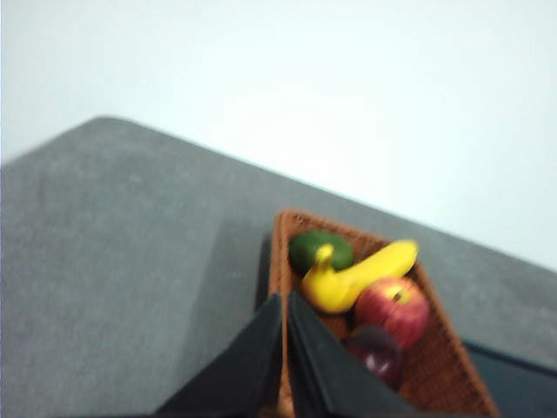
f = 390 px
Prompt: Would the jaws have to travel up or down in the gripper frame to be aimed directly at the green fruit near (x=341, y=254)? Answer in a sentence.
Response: In gripper coordinates, the vertical direction toward the green fruit near (x=341, y=254) is down.

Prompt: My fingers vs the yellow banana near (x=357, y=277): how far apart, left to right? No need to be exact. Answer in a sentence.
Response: The arm's lateral step to align the jaws with the yellow banana near (x=357, y=277) is 8 cm to the right.

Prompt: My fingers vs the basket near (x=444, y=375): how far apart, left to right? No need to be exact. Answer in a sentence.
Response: I need to move sideways to line up with the basket near (x=444, y=375), and the move is 14 cm to the right.

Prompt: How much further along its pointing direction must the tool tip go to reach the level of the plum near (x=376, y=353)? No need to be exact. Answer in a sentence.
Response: The approach depth from the fingertips to the plum near (x=376, y=353) is about 15 cm.

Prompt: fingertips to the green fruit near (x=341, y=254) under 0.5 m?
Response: yes

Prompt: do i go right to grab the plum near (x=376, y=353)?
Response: yes

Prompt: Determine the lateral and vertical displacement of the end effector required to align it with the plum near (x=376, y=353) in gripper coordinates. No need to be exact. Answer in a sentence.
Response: To line the gripper up with the plum near (x=376, y=353) in its own frame, it should move 7 cm to the right and 15 cm down.

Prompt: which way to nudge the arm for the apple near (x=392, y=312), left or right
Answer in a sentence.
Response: Horizontally, the apple near (x=392, y=312) is offset from the gripper to the right.

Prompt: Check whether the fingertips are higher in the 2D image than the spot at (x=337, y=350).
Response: Yes.

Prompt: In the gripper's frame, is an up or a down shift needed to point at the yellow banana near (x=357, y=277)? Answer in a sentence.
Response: In gripper coordinates, pointing straight at the yellow banana near (x=357, y=277) requires the gripper to move down.

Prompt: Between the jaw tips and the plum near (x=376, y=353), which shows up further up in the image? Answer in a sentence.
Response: In the image, the jaw tips appear further up.

